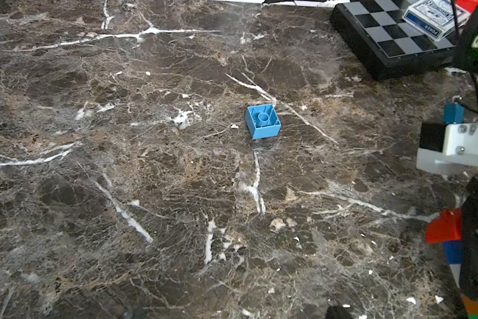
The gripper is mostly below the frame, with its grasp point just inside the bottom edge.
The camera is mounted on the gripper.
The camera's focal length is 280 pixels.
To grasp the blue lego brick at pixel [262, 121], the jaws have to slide right.
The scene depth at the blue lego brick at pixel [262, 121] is 32.7 centimeters.
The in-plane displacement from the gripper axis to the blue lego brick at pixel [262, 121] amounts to 3.9 centimeters right and 2.3 centimeters down.
